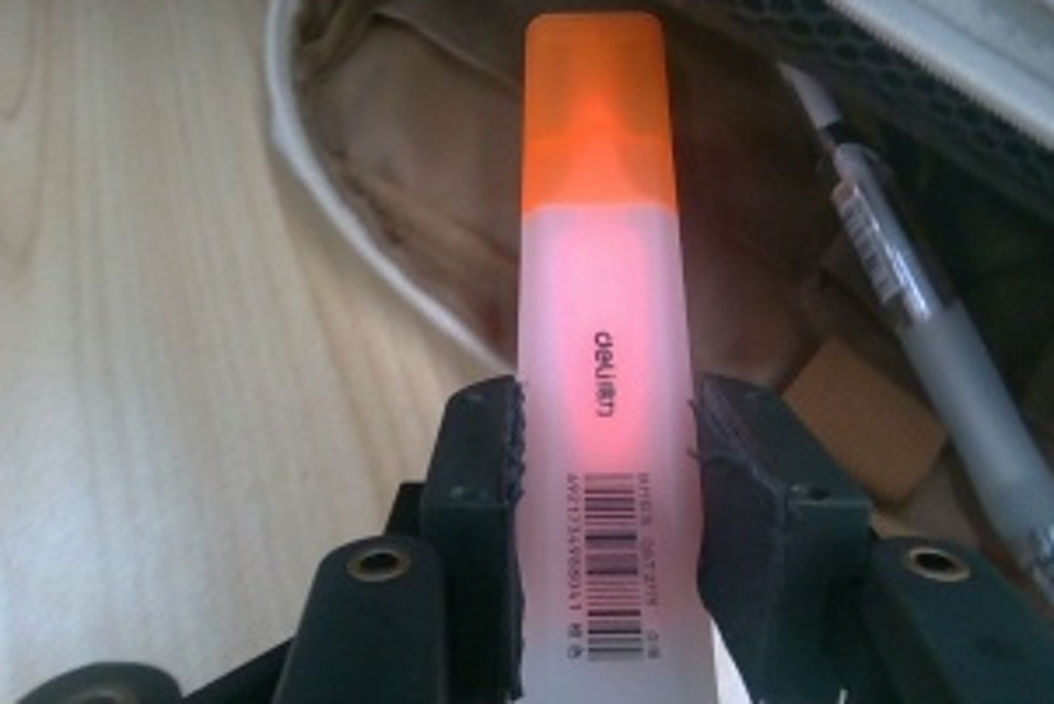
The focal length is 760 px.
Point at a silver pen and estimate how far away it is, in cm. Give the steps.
Location: (1020, 492)
Opposite edges: (912, 363), (974, 330)
Size in pixels = √((974 − 912)² + (363 − 330)²) = 70 px
Actual size ≈ 1.2 cm
Distance = focal length × actual size ÷ size in pixels = 760 × 1.2 ÷ 70 = 13.0 cm
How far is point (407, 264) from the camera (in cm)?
14.3
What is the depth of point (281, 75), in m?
0.150
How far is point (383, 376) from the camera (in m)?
0.147
